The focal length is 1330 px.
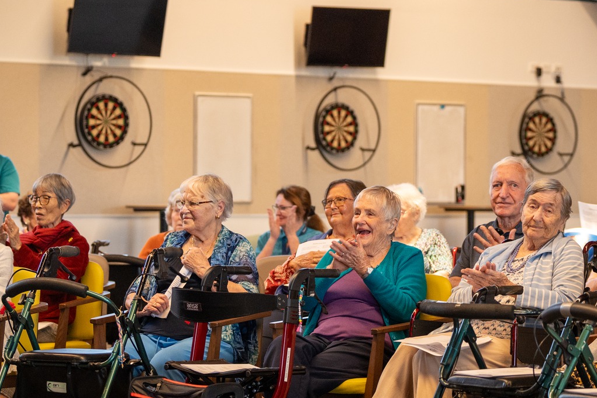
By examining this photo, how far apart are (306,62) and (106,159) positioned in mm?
2077

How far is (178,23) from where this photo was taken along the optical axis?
468 inches

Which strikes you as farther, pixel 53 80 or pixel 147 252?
pixel 53 80

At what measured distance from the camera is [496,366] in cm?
457

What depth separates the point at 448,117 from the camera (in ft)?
42.5

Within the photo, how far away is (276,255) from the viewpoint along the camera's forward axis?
719 centimetres

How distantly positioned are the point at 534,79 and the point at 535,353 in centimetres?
938

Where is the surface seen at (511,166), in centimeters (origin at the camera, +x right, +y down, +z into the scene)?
(94, -14, 581)

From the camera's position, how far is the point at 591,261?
492cm

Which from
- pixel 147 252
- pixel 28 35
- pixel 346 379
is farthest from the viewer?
pixel 28 35

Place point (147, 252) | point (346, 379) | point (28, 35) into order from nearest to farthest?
1. point (346, 379)
2. point (147, 252)
3. point (28, 35)

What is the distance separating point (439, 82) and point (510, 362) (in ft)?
28.0

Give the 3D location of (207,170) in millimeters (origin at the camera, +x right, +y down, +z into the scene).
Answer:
(-819, -253, 12061)

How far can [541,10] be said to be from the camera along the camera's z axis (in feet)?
44.1

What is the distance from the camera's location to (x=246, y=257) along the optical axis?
17.6 ft

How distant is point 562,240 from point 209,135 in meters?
7.58

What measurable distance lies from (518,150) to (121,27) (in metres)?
4.25

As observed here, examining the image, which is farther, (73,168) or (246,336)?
(73,168)

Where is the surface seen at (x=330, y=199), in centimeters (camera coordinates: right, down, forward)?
(14, 0, 570)

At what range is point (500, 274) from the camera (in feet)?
15.1

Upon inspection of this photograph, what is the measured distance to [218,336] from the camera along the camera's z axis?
16.6 feet

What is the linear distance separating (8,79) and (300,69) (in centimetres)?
267
